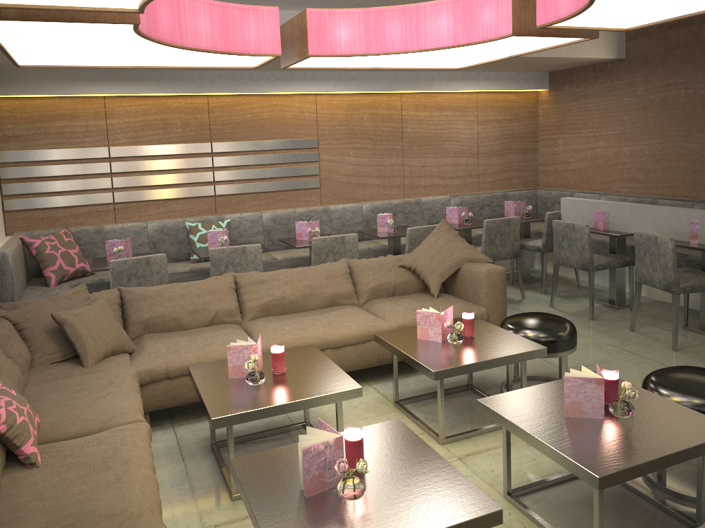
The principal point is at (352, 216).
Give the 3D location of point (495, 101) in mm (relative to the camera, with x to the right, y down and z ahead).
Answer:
(1635, -1316, 6968)

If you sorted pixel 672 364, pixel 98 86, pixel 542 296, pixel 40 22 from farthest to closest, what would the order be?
pixel 542 296, pixel 98 86, pixel 672 364, pixel 40 22

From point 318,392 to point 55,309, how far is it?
63.8 inches

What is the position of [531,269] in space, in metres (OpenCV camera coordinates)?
(1.97, 0.59, 6.68)

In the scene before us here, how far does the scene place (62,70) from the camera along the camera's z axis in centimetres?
505

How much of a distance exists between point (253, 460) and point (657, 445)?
4.51ft

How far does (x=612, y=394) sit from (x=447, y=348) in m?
0.91

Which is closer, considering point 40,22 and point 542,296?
point 40,22

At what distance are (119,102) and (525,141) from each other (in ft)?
14.7

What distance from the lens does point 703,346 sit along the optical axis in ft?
13.5

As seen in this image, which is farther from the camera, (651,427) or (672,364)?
(672,364)

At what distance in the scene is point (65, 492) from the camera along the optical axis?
1975 mm

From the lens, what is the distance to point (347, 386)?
106 inches

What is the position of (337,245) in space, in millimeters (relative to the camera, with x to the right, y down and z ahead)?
(-116, 232, 4759)

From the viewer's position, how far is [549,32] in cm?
263

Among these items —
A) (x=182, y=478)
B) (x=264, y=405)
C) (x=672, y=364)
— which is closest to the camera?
(x=264, y=405)

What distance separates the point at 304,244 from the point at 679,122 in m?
3.55

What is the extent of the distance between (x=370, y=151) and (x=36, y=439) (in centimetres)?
464

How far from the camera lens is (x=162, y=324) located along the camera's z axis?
3.59 m

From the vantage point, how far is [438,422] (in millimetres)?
2953

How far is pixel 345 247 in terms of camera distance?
479 cm

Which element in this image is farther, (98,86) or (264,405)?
(98,86)

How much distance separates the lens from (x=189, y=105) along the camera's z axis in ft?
18.6
